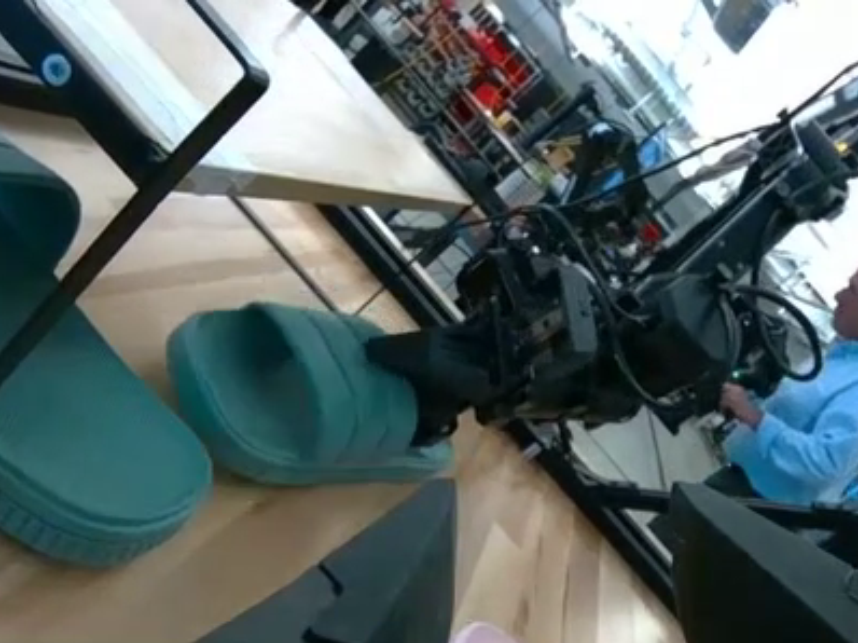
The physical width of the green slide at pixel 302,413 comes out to 0.087 meters.
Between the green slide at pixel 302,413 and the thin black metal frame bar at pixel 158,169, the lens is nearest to the thin black metal frame bar.
